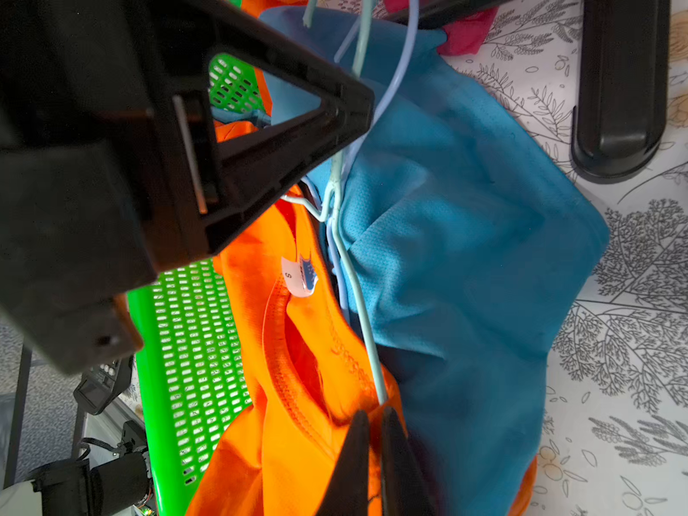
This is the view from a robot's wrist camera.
For this image, determine the depth of the spot at x=184, y=364. -> 306 millimeters
the camera and the orange shirt at x=294, y=447 less than 80 millimeters apart? Yes or no? -> no
Would the spot at x=556, y=154 be more than 80 millimeters from the camera in this shot? Yes or no? -> yes
camera to the spot at x=609, y=457 distance pls -> 150 millimeters
Distance of the spot at x=556, y=154 relative to the spot at x=577, y=449? -> 172 millimeters
